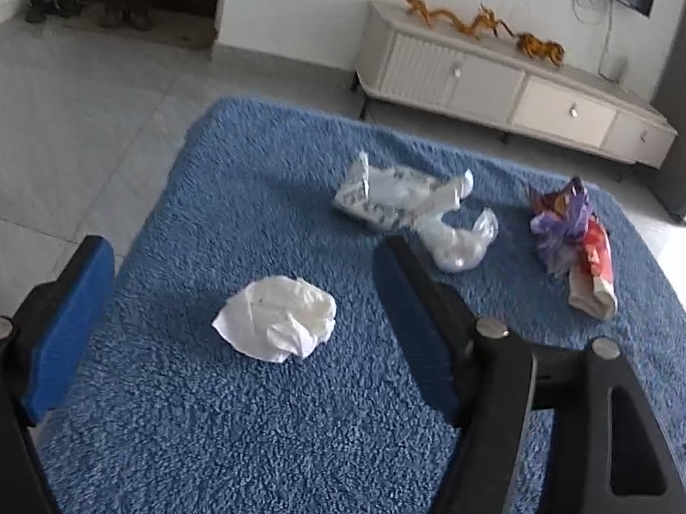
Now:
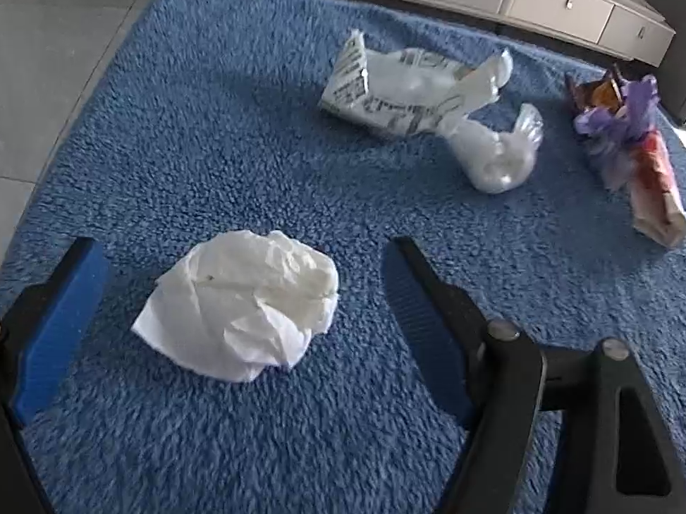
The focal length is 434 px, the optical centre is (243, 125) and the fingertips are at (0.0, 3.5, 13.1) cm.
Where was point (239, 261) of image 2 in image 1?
[278, 292]
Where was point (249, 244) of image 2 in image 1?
[284, 283]
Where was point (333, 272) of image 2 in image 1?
[334, 304]
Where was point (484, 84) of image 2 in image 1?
[450, 195]
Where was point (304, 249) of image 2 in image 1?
[317, 290]
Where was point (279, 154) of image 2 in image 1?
[302, 234]
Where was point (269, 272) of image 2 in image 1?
[296, 299]
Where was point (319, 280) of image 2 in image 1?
[325, 307]
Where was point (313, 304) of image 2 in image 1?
[319, 321]
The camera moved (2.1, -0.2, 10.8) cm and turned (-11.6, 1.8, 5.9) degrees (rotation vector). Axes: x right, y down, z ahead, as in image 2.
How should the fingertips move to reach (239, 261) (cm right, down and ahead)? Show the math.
Same point in image 1: (278, 292)
Lens distortion: too large to triangulate
Depth ≈ 14.1 cm
Right of the camera ≈ -0.1 cm
Down from the camera ≈ 4.6 cm
From the fingertips = (right, down, depth) - fingertips = (-0.1, 4.6, 14.1) - (0.0, 3.5, 13.1) = (-0.1, 1.1, 1.0) cm
If I closed now, would that point be between the fingertips? maybe
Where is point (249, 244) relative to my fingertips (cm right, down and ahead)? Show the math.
Same point in image 1: (284, 283)
Lens distortion: too large to triangulate
Depth ≈ 14.5 cm
Right of the camera = (x - centre x) * depth / focal length = (249 - 243) * 14.5 / 434 = 0.2 cm
Down from the camera = (y - centre y) * depth / focal length = (244 - 125) * 14.5 / 434 = 4.0 cm
From the fingertips = (right, down, depth) - fingertips = (0.2, 4.0, 14.5) - (0.0, 3.5, 13.1) = (0.2, 0.5, 1.4) cm
If I closed now, would that point be between the fingertips? maybe
